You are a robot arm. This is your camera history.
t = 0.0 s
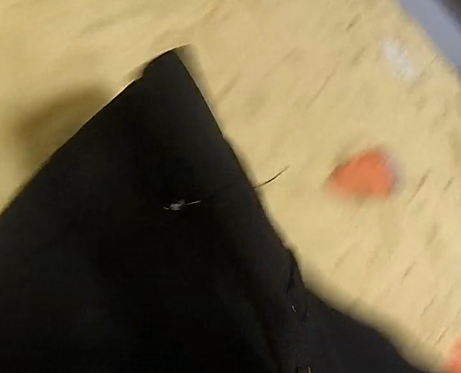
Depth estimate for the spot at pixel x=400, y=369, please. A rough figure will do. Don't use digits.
twenty-six centimetres
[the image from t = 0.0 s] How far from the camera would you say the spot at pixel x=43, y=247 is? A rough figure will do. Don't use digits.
seventeen centimetres
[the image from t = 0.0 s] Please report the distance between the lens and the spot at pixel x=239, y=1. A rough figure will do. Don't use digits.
thirty-four centimetres
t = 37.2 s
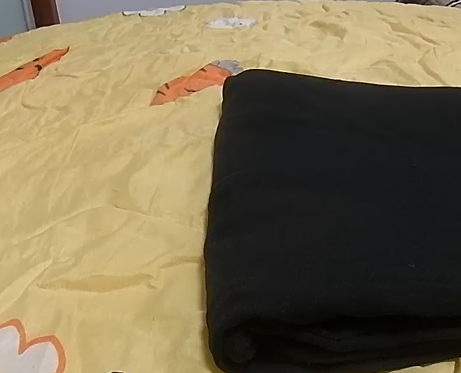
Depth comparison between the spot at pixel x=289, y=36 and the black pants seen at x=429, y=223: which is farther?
the spot at pixel x=289, y=36
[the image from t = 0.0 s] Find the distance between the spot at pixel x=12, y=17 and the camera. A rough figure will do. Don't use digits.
twenty-one centimetres
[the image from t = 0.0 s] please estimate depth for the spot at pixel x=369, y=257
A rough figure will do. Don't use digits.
thirty centimetres
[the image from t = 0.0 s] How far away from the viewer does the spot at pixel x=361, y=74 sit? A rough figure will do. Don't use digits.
forty-two centimetres
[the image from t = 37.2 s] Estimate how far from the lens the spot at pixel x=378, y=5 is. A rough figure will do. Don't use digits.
sixty-six centimetres
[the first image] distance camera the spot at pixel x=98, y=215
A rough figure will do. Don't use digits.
nineteen centimetres
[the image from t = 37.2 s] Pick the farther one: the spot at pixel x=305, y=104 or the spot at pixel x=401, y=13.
the spot at pixel x=401, y=13
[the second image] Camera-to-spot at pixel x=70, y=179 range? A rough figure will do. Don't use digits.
twenty-eight centimetres
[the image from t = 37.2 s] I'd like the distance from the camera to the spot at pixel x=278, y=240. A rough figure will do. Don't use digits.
eighteen centimetres
